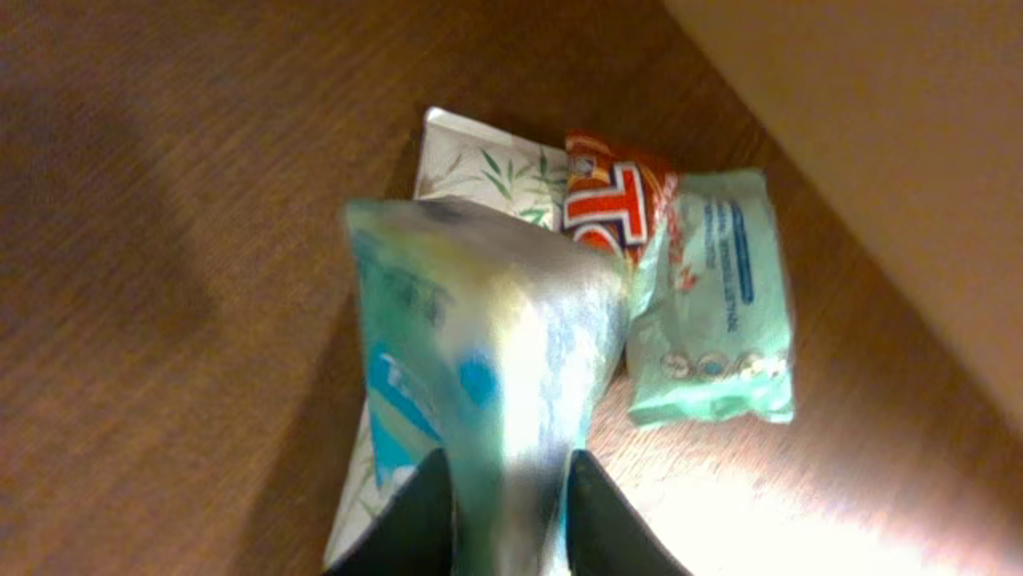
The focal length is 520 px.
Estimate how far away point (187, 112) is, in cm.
20.3
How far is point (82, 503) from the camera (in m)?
0.180
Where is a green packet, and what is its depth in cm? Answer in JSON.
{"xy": [708, 349], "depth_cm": 21.4}
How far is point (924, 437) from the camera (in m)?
0.324
